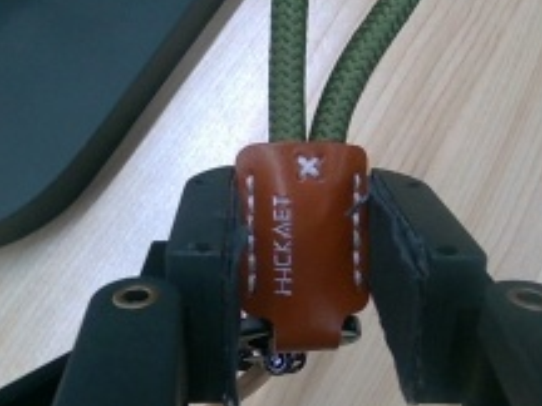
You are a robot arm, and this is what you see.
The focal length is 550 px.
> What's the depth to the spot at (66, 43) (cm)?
26.3 cm.
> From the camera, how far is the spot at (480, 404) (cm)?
7.7 cm.
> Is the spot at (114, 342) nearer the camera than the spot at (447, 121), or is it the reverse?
The spot at (114, 342).
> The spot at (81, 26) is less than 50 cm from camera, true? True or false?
True.
